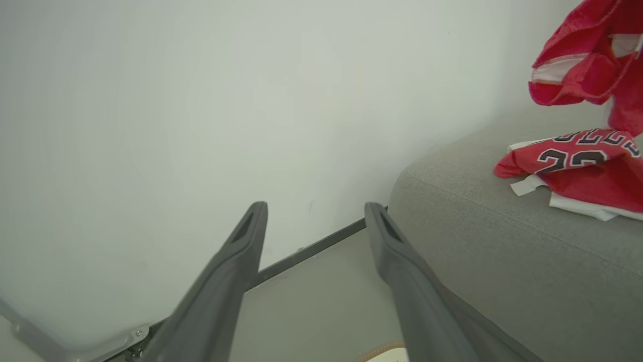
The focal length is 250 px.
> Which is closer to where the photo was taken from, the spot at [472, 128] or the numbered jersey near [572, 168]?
the numbered jersey near [572, 168]
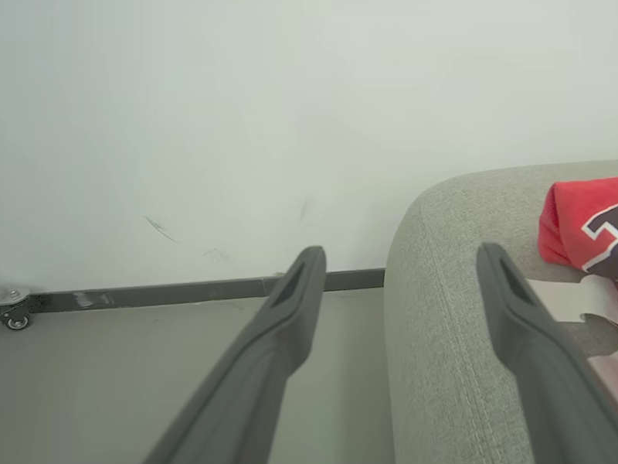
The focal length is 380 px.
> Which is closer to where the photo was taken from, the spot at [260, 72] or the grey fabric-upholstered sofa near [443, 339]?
the grey fabric-upholstered sofa near [443, 339]
